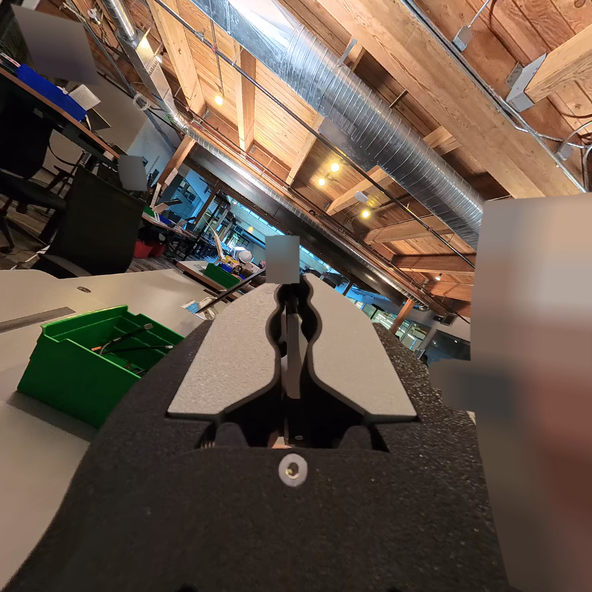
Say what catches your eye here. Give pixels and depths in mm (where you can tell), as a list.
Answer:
- thin grey hub (293, 352): 142 mm
- green bin (80, 368): 343 mm
- black cable (290, 304)
- grey table (38, 464): 280 mm

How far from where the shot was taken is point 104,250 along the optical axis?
4.287 ft

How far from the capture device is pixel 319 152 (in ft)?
15.26

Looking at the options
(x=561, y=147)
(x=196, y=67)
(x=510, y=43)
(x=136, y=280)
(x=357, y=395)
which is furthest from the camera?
(x=196, y=67)

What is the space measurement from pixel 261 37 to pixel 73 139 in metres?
1.67

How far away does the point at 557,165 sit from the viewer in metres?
2.10

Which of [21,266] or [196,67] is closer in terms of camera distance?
[21,266]

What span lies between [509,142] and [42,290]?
2.97 metres

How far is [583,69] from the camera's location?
1.54 m

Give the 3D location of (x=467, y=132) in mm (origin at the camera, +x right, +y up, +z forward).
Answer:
(1380, 1320, 2001)

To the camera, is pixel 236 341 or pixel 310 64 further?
pixel 310 64

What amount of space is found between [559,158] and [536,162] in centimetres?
19.6

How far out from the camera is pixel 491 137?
1.97 m

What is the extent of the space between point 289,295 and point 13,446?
391 mm

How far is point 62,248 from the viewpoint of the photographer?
3.616 feet

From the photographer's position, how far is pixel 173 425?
0.198ft

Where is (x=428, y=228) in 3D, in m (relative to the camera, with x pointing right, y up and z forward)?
(1.970, 1.000, 3.686)

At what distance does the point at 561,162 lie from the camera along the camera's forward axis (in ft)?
6.77
